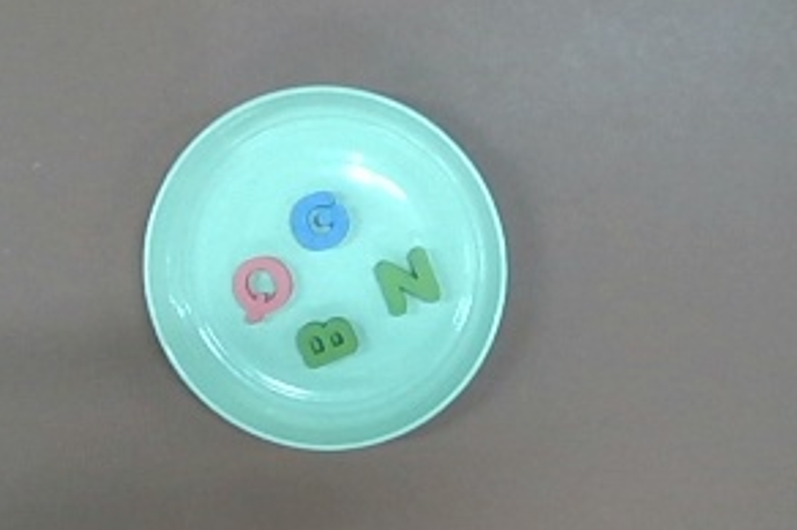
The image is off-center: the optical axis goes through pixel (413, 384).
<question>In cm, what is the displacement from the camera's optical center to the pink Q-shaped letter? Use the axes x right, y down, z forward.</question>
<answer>(-8.5, -5.6, 59.9)</answer>
